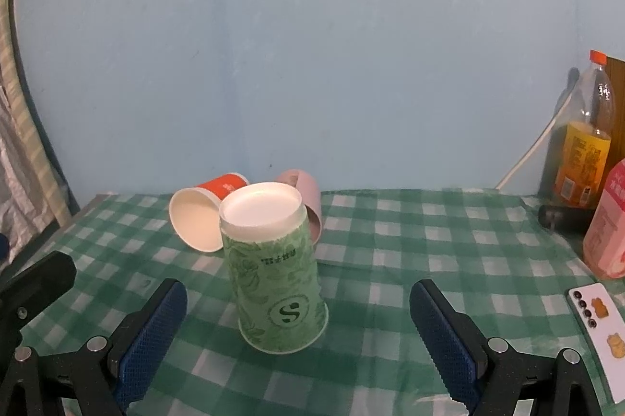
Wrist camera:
To grab the orange paper cup at [192, 209], should the gripper move toward the left or right side of the image? -> left
If you stood beside the camera facing the same way as the lens, which side is the orange paper cup at [192, 209] on, right or left? -> left
